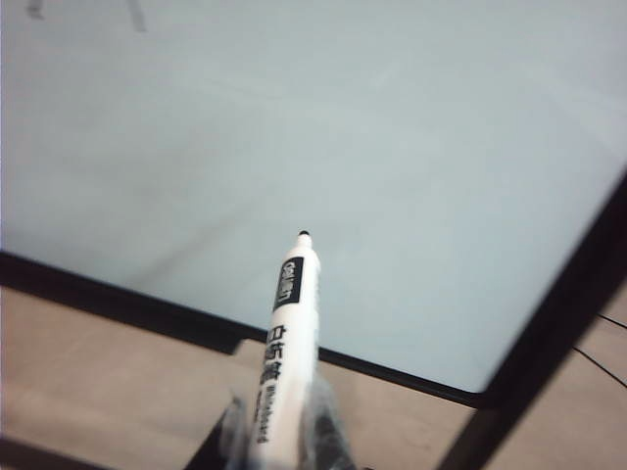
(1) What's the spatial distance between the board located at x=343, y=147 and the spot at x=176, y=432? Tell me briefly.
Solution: Estimated: 96.8 centimetres.
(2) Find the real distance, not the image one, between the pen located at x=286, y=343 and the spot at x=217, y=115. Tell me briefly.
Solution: About 22.7 centimetres apart.
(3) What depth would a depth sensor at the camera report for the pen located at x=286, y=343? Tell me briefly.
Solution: The pen located at x=286, y=343 sits about 11.4 centimetres away.
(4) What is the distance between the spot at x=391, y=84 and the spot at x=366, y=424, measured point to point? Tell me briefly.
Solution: 105.2 centimetres
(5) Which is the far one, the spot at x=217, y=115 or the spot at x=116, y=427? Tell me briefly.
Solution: It's the spot at x=116, y=427.
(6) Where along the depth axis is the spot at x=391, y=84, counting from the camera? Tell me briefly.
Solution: Estimated at 27.2 centimetres.
